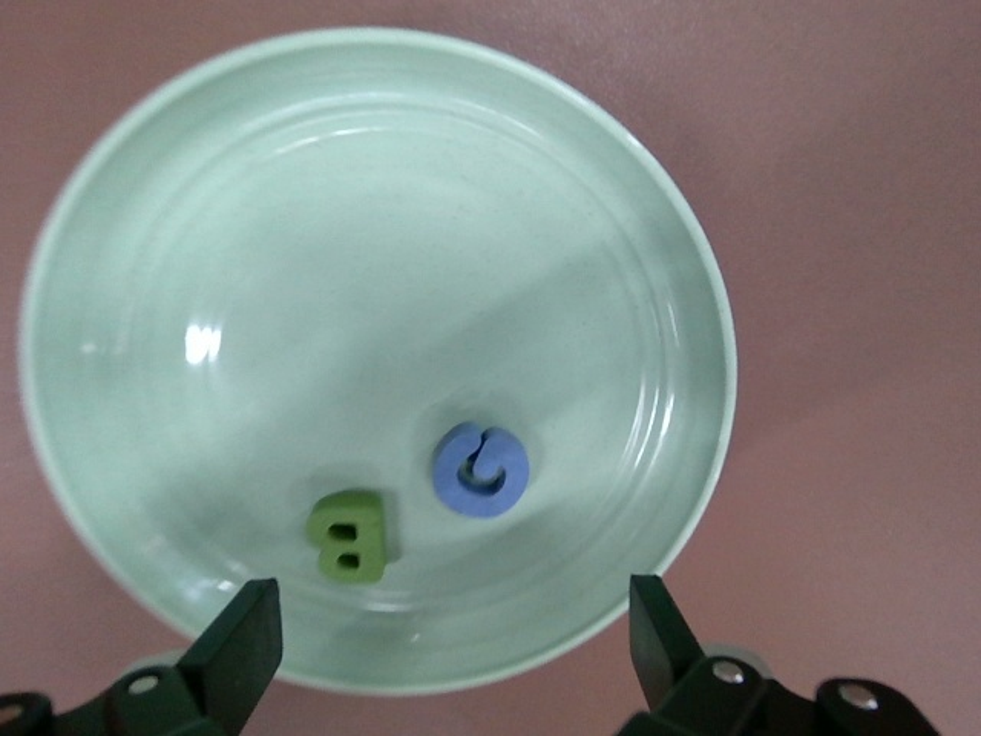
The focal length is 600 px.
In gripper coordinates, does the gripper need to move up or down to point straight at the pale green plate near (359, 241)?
up

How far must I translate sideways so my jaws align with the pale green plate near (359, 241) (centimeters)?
left by 3 centimeters

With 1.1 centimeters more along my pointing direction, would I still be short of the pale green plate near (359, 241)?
yes

